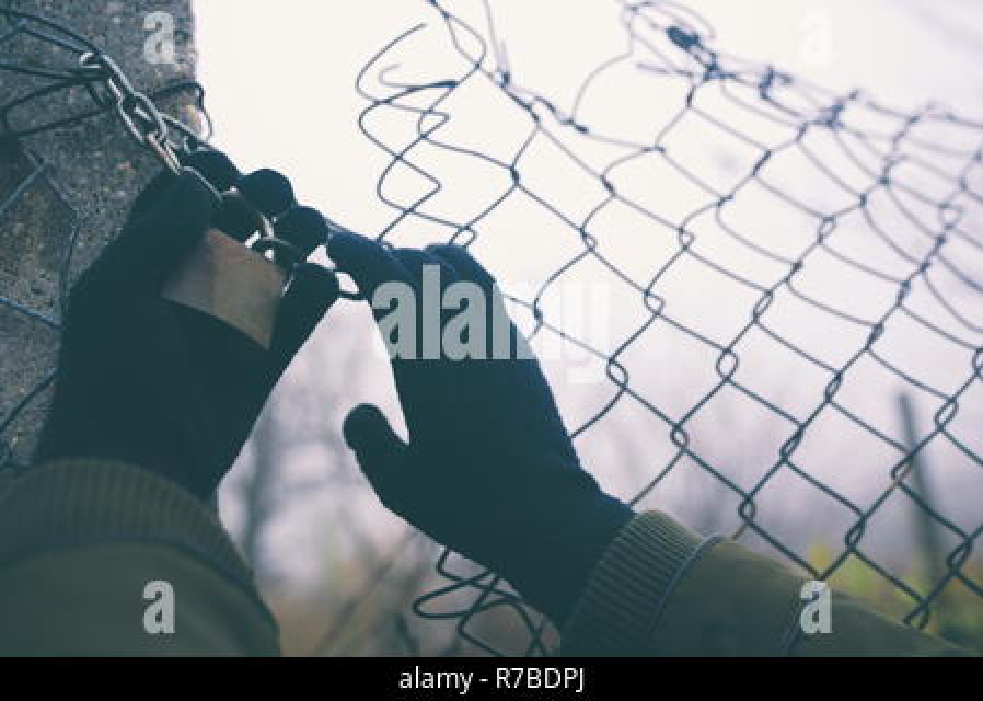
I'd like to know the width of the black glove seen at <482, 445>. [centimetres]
10.2cm
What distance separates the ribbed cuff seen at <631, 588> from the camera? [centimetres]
67.4cm
